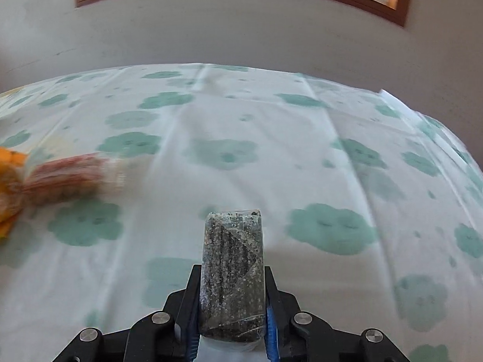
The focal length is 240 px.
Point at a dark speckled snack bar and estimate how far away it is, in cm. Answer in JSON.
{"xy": [232, 262], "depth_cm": 9.7}
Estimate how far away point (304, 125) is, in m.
0.249
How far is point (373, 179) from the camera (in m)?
0.199
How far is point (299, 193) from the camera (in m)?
0.179
